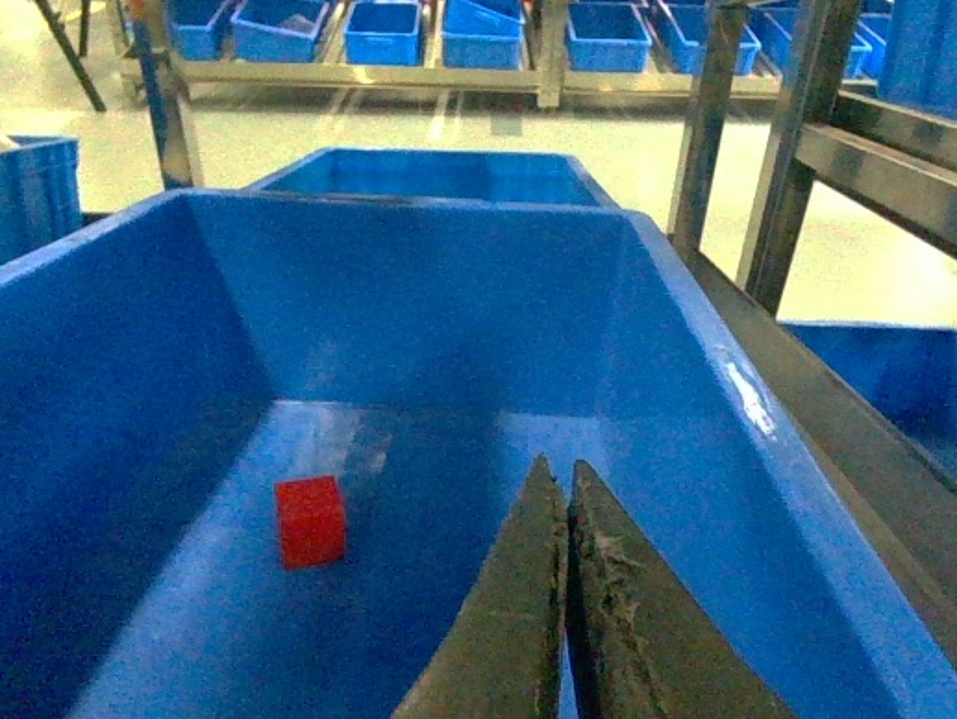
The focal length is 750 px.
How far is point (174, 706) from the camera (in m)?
0.339
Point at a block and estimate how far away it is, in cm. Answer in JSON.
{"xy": [310, 519], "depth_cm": 41.1}
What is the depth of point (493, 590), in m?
0.074
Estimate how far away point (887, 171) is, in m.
0.676
